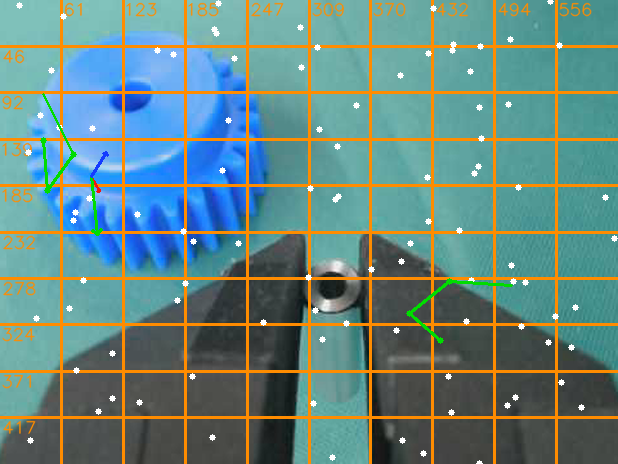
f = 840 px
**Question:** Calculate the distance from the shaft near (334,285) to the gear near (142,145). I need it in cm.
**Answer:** 12.9 cm.

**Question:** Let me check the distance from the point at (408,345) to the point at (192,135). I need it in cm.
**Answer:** 17.4 cm.

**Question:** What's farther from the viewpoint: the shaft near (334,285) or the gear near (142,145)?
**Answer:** The gear.

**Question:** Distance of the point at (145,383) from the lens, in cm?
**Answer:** 8.7 cm.

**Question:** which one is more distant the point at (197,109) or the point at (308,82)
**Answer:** The point at (308,82).

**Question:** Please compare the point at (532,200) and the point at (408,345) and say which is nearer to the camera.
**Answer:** The point at (408,345).

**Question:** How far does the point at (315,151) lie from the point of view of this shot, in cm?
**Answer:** 31.0 cm.

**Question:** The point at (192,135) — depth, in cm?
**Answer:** 26.2 cm.

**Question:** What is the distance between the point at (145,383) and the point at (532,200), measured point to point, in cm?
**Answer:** 22.8 cm.

